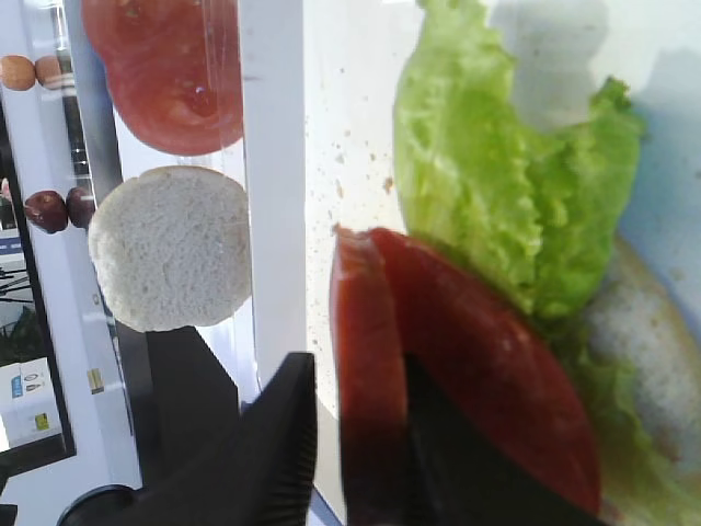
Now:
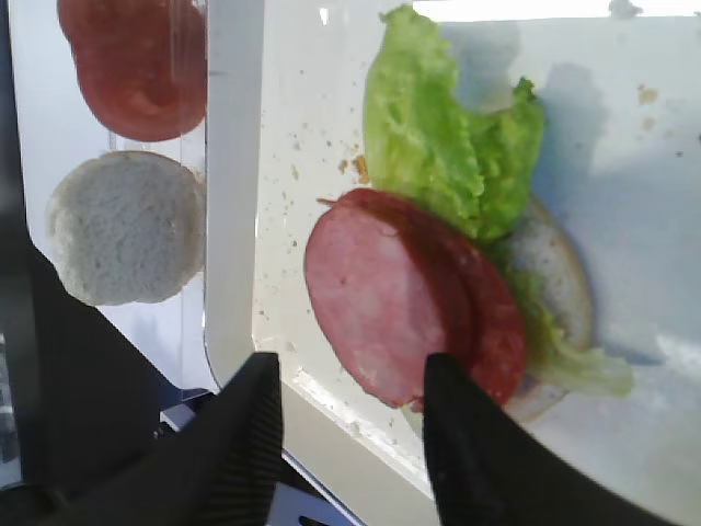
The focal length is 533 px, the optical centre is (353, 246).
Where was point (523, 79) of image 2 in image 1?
[610, 79]
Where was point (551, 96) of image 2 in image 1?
[656, 101]
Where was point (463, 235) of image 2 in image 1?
[513, 306]
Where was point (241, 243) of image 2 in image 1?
[290, 265]
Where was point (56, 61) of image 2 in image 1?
hidden
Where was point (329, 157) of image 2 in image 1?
[373, 173]
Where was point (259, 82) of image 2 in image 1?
[300, 85]
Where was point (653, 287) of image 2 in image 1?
out of view
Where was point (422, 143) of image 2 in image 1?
[453, 176]
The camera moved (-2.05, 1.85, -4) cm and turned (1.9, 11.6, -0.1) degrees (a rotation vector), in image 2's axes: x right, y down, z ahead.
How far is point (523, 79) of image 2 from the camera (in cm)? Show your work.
Match in image 1: (610, 79)
Lens distortion: small
Corrected for the turn = (610, 79) rotated by (-1.9, -11.6, 0.1) degrees = (486, 110)
Parallax in x = 486 - 523 = -37 px
Pixels from centre = 486 - 353 = 133 px
Depth = (focal length * move right - pixels from centre * move ahead) / parallax = (533 * (-2.05) - 133 * (-4)) / (-37) = (-1092.65 - (-532)) / (-37) = -560.65 / (-37) = 15.2 cm
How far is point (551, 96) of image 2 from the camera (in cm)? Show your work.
Match in image 1: (656, 101)
Lens distortion: small
Corrected for the turn = (656, 101) rotated by (-1.9, -11.6, 0.1) degrees = (525, 132)
Parallax in y = 132 - 96 = 36 px
Pixels from centre = 132 - 246 = -114 px
Depth = (focal length * move down - pixels from centre * move ahead) / parallax = (533 * 1.85 - (-114) * (-4)) / 36 = (986.05 - 456) / 36 = 530.05 / 36 = 14.7 cm
